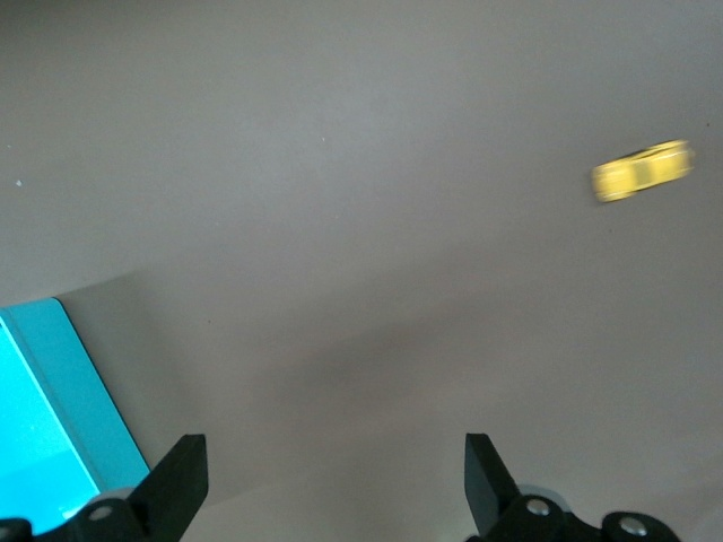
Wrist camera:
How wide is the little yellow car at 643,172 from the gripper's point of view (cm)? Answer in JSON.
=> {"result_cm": 5}
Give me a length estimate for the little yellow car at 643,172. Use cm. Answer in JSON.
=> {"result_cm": 13}
